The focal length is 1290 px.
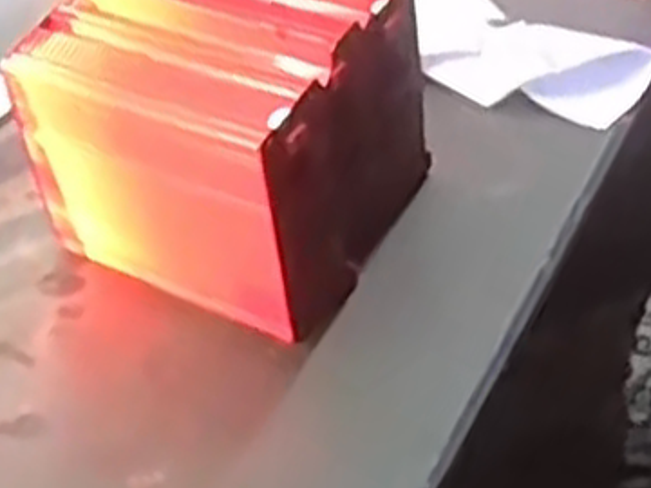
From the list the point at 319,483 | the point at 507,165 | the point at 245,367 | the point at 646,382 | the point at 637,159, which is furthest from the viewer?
the point at 637,159

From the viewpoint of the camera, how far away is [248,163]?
1.980 ft

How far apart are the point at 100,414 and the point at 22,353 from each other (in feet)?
0.202

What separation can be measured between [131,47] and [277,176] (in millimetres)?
112

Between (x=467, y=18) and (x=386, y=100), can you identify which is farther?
(x=467, y=18)

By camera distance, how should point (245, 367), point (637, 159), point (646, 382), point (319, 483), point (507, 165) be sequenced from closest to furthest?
point (319, 483), point (245, 367), point (507, 165), point (646, 382), point (637, 159)

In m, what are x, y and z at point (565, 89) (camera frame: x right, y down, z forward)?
(0.170, -0.111, 0.958)

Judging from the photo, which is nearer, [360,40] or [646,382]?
[360,40]

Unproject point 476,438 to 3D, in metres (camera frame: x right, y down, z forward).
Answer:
(0.117, 0.152, 1.029)

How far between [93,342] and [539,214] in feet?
0.991

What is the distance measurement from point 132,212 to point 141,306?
0.060 m

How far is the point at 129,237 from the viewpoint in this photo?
69.9 centimetres

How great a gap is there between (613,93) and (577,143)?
4.55 inches

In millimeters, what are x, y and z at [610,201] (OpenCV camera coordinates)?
(245, -37, 1160)

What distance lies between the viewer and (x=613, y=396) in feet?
3.321

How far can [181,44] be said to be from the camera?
644 mm

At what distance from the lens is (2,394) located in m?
0.634

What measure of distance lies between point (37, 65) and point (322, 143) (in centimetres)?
15.0

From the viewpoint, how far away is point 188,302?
710 mm

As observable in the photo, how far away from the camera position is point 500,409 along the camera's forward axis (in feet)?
3.360

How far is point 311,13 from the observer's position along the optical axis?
0.674 metres

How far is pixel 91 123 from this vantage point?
64.7 cm

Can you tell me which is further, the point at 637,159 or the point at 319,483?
the point at 637,159
